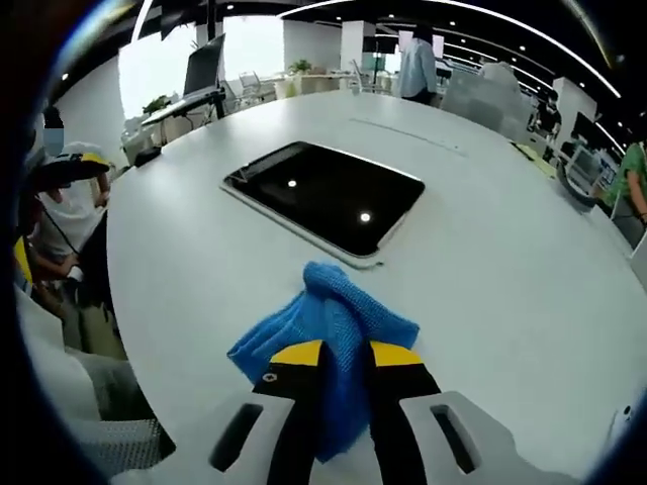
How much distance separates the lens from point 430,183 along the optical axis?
264 mm

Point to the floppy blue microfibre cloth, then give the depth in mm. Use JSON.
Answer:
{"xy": [329, 323], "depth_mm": 118}

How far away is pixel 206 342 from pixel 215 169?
0.280 meters

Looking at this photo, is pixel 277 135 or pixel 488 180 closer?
pixel 488 180

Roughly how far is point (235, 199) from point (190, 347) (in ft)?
0.578

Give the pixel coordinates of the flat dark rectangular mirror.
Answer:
[324,194]

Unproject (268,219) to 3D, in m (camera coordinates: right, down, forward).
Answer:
(-0.068, -0.028, 0.208)

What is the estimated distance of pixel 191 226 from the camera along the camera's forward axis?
202 millimetres

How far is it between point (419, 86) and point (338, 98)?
1.605m

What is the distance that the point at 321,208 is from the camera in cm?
21.1

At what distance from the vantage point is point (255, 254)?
178 millimetres

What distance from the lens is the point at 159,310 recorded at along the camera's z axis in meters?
0.133

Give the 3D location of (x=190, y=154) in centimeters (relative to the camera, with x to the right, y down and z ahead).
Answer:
(-32.4, -20.8, 36.1)

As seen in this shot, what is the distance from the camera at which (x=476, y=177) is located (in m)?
0.294

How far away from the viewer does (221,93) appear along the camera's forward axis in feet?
2.045

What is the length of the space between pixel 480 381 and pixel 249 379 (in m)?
0.159

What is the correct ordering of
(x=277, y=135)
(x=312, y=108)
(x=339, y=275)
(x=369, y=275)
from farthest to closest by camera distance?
1. (x=312, y=108)
2. (x=277, y=135)
3. (x=369, y=275)
4. (x=339, y=275)

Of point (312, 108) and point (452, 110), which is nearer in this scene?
point (312, 108)

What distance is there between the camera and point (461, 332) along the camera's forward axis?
0.130 metres
